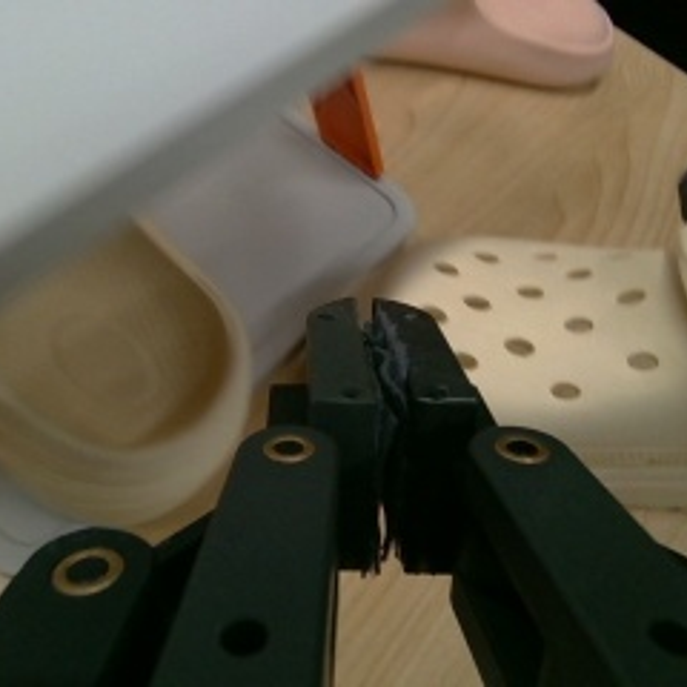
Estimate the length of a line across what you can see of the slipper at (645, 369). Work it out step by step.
Actual size ≈ 9.8 cm
Edge pixels: (645, 250), (645, 505)
Size in the image = 505 - 250 = 255 px
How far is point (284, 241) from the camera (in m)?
0.29
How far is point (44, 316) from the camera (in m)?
0.21
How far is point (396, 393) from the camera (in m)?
0.09
